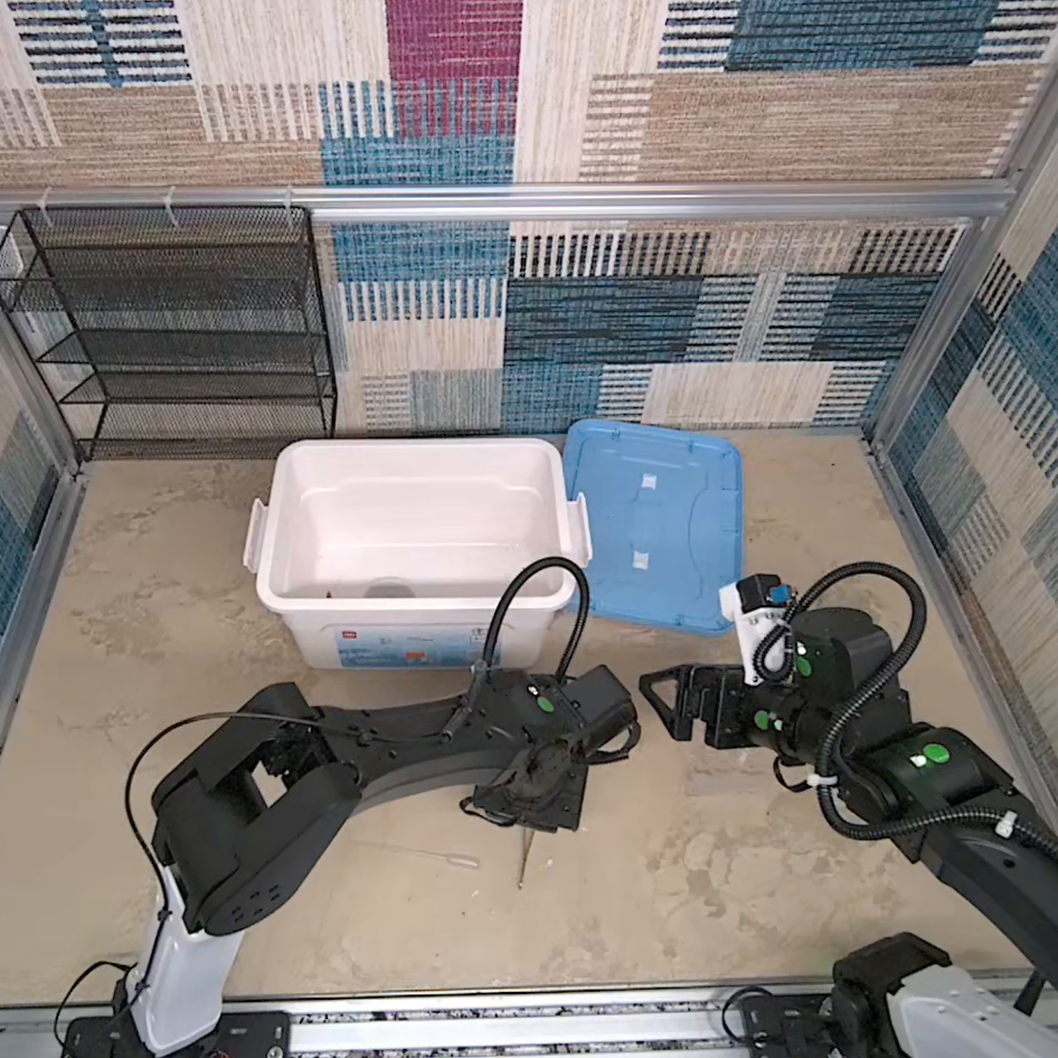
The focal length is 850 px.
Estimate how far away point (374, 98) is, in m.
0.896
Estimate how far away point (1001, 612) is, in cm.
103.2
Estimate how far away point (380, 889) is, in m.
0.841
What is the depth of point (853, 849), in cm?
86.5
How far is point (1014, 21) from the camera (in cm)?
86.0
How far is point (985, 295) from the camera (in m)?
1.050
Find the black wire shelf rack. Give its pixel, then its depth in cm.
(147, 327), 112.2 cm
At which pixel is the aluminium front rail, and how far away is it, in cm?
(661, 1055), 75.6 cm
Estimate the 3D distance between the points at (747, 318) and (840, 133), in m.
0.254
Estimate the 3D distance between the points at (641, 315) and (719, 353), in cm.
13.9
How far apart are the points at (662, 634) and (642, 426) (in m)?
0.375
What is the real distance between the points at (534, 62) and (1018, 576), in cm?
80.5
